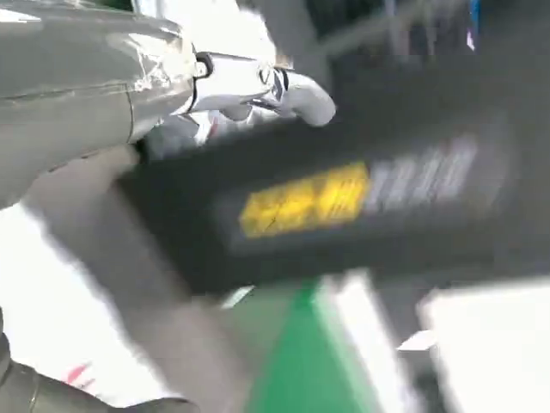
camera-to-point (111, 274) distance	302 mm
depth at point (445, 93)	204 mm
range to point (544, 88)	190 mm
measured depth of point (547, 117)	196 mm
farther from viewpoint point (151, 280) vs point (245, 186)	Point (151, 280)
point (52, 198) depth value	273 mm
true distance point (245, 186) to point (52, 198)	151 mm
